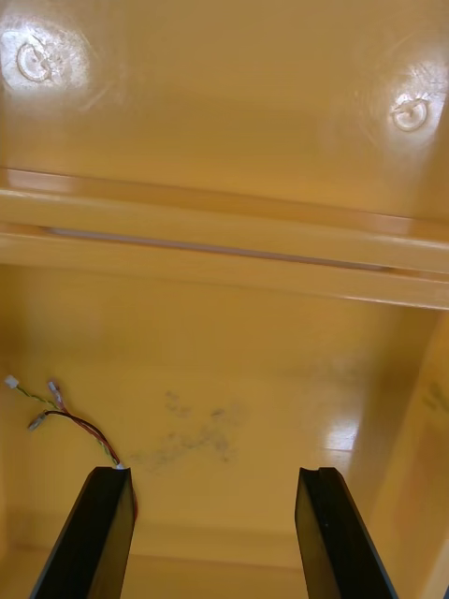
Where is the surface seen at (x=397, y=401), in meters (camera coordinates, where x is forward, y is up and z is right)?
(0.266, -0.074, 0.131)

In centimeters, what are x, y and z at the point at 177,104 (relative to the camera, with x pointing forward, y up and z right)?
(20.1, 10.7, -2.2)

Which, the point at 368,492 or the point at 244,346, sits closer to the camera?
the point at 244,346

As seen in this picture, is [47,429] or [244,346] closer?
[244,346]

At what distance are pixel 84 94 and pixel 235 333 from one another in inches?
6.52

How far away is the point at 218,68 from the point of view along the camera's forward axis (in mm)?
196

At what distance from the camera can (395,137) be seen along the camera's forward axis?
208 mm

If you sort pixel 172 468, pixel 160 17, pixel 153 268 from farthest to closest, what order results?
pixel 172 468
pixel 160 17
pixel 153 268

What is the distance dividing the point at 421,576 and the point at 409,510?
0.127ft

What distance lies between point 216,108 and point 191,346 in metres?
0.146

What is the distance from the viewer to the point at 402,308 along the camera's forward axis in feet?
0.795

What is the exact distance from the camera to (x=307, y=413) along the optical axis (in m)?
0.268

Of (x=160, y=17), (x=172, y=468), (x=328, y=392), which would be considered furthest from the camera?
(x=172, y=468)

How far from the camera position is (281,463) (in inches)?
11.14

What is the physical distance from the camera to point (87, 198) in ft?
0.529

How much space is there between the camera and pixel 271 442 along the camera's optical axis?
0.906 feet

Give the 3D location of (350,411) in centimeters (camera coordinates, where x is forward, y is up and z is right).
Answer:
(26.8, -8.2, 9.8)

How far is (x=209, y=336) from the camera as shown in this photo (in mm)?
247

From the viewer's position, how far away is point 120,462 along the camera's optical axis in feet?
0.923

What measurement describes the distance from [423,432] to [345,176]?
18.3cm

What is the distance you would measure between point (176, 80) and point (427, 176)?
15.4 centimetres

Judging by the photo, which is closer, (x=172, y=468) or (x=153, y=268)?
(x=153, y=268)

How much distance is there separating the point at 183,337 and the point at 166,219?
0.343ft
